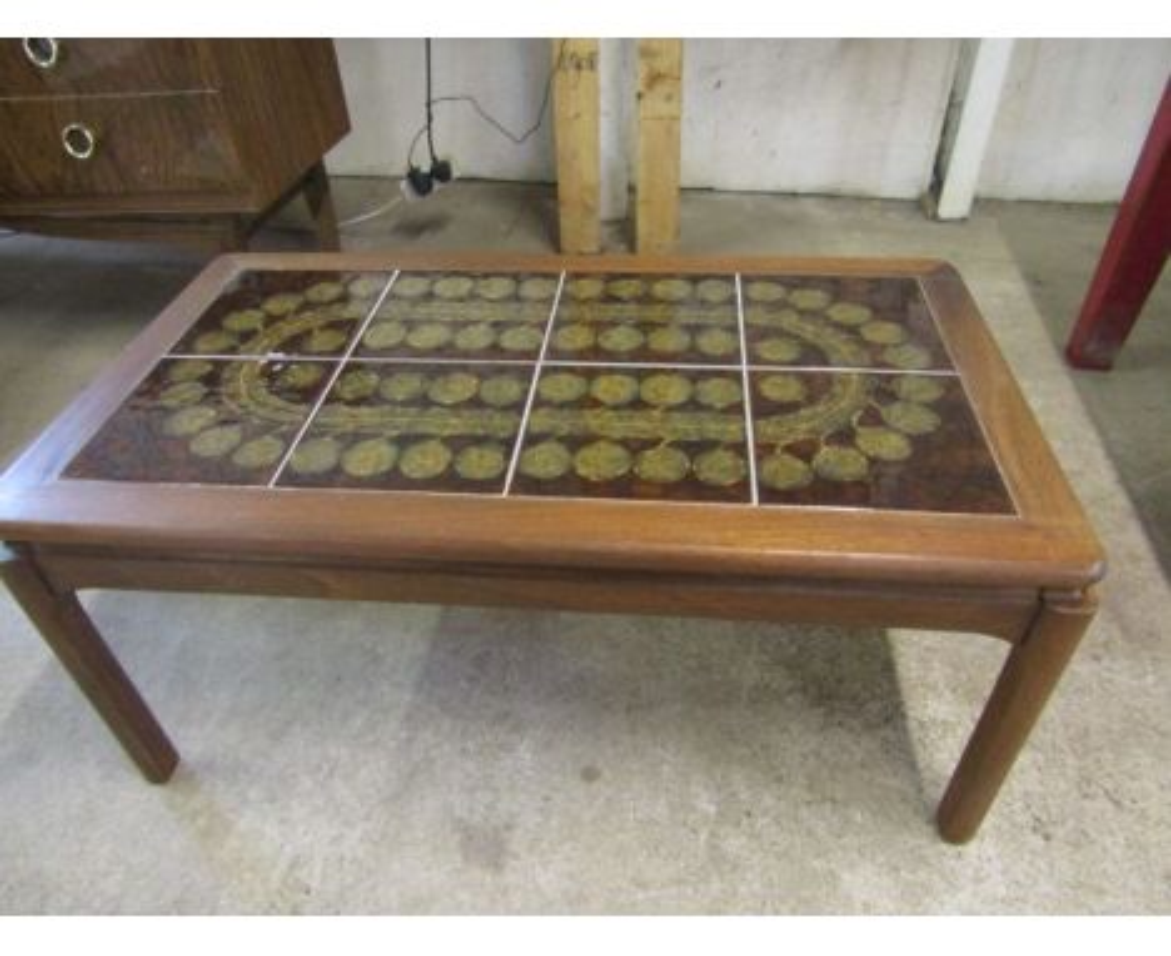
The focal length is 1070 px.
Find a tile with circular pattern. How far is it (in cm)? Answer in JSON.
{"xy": [206, 424], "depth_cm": 114.3}
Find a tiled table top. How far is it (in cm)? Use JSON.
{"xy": [566, 391], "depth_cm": 117.2}
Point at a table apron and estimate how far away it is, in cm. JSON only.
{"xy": [559, 591], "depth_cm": 100.7}
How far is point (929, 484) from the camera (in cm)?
101.5
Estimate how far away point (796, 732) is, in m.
1.28
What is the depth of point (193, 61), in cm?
163.4
